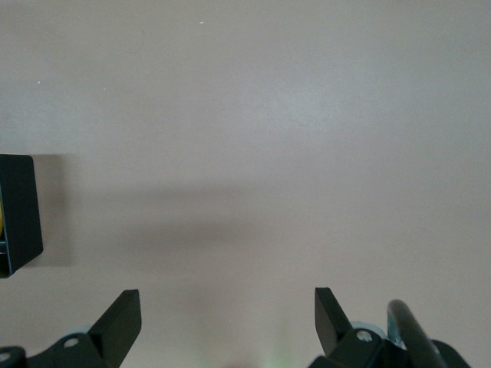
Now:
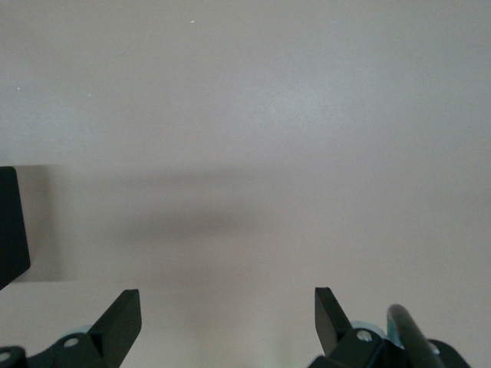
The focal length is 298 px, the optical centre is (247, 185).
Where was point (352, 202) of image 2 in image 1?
[350, 194]
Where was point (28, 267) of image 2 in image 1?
[41, 252]
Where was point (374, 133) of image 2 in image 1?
[370, 128]
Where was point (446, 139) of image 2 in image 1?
[438, 135]
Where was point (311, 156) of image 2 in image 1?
[311, 149]
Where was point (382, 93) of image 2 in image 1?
[378, 91]
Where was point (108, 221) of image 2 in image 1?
[118, 208]
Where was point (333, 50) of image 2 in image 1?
[332, 51]
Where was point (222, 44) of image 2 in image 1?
[230, 43]
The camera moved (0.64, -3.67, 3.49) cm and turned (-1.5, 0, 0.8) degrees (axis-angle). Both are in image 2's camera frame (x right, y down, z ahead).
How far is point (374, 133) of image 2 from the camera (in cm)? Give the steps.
Match in image 1: (370, 128)
Lens distortion: small
With the camera's turn undone = (370, 128) rotated by (1.5, 0, -0.8) degrees = (370, 118)
Disparity in y = 118 - 133 = -15 px
Pixels from centre = 118 - 185 = -67 px
Depth = (focal length * move down - pixels from centre * move ahead) / disparity = (298 * (-3.67) - (-67) * 3.49) / (-15) = (-1093.66 - (-233.83)) / (-15) = -859.83 / (-15) = 57.3 cm
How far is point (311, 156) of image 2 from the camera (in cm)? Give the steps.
Match in image 1: (311, 149)
Lens distortion: small
With the camera's turn undone = (311, 149) rotated by (1.5, 0, -0.8) degrees = (311, 140)
Disparity in y = 140 - 156 = -16 px
Pixels from centre = 140 - 185 = -45 px
Depth = (focal length * move down - pixels from centre * move ahead) / disparity = (298 * (-3.67) - (-45) * 3.49) / (-16) = (-1093.66 - (-157.05)) / (-16) = -936.61 / (-16) = 58.5 cm
